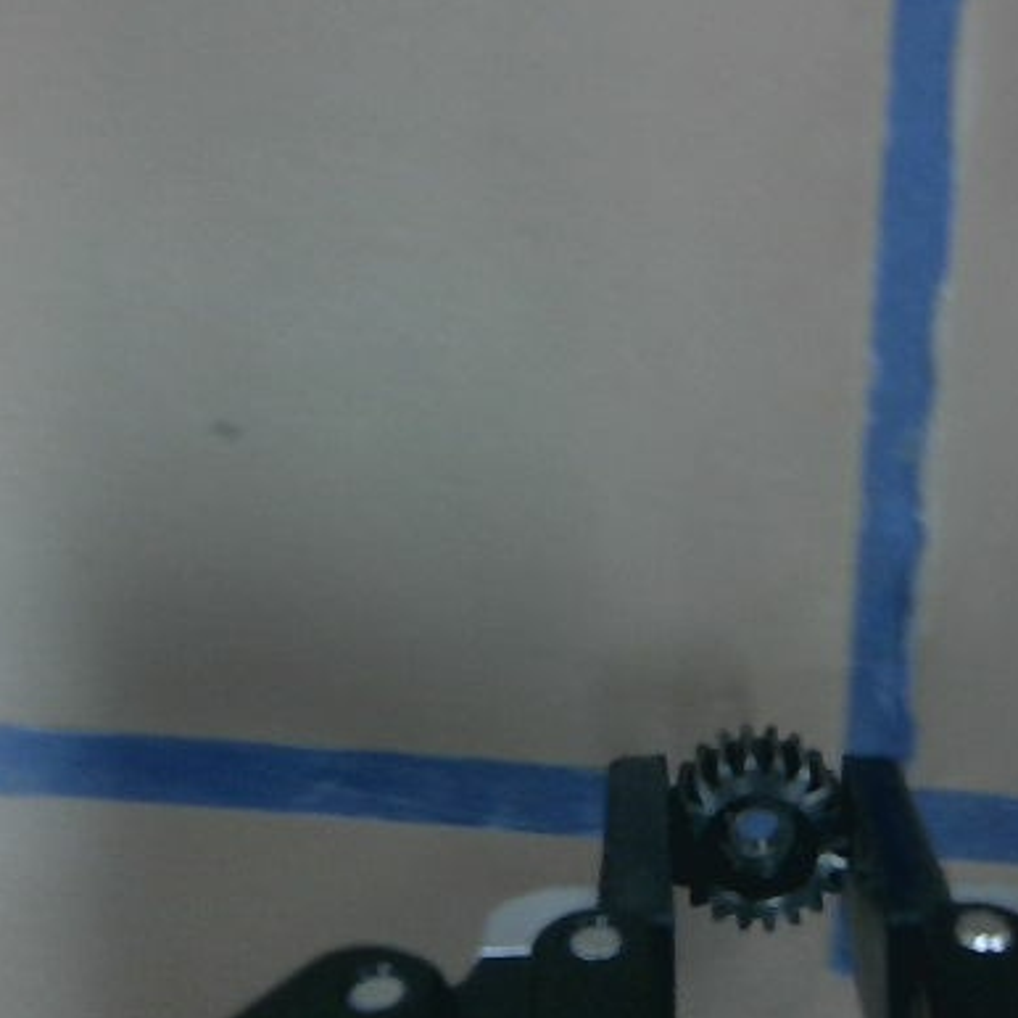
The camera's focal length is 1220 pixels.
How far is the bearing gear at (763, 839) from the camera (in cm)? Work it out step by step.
Actual size ≈ 2.4 cm
Opposite edges: (751, 728), (773, 927)
Apparent size = √((773 - 751)² + (927 - 728)²) = 200 px
Depth = focal length × actual size / apparent size = 1220 × 2.4 / 200 = 14.6 cm
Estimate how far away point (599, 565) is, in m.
0.17
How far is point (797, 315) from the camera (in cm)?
16.8
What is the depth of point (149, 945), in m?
0.18
